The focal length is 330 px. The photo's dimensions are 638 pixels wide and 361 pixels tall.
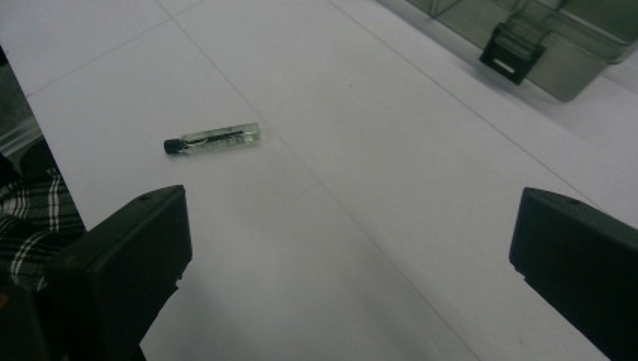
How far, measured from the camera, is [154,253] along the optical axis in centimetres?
7.3

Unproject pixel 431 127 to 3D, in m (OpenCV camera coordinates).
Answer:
(0.062, -0.029, 0.180)

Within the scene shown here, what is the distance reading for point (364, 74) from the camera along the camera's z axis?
0.651ft

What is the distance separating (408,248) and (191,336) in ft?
0.343

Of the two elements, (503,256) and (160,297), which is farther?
(503,256)

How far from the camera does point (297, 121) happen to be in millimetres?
188

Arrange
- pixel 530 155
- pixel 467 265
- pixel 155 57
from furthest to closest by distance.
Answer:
pixel 155 57, pixel 530 155, pixel 467 265

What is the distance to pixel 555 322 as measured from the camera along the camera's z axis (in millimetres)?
135

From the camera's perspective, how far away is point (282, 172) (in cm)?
17.4

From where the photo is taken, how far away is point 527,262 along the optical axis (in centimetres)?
8.7

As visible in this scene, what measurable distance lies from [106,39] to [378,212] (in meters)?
0.222

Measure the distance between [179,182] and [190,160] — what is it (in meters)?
0.014

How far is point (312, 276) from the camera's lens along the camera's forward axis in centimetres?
15.0

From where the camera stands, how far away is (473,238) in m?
0.152

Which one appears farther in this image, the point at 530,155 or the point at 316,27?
the point at 316,27

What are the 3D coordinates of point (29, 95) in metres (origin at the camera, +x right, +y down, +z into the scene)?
(-0.187, -0.055, 0.210)

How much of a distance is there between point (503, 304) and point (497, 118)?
0.321ft
